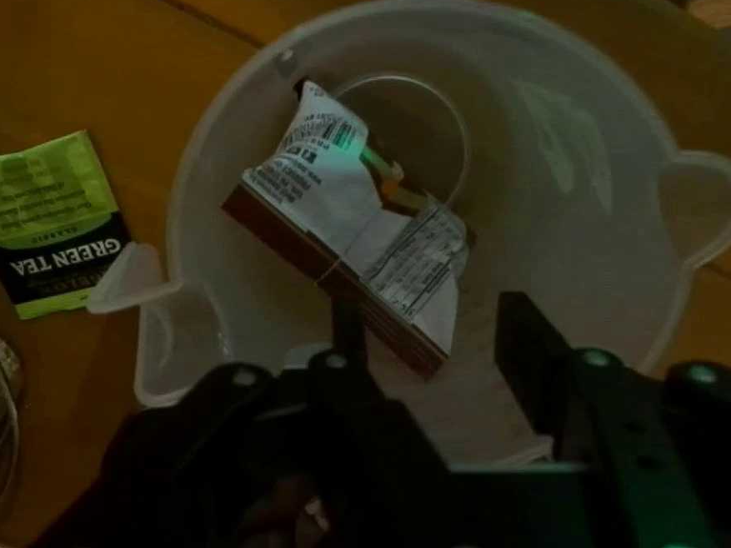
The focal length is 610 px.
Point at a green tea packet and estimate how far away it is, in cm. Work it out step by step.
Location: (34, 195)
Endpoints: (16, 152), (79, 307)
Size in the image = √((79 - 16)² + (307 - 152)²) = 167 px
Physical size ≈ 7.6 cm
Distance from the camera = focal length · physical size / size in the image = 610 · 7.6 / 167 = 27.8 cm
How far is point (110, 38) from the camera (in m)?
0.25
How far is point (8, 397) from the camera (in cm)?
25.7
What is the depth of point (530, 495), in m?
0.09
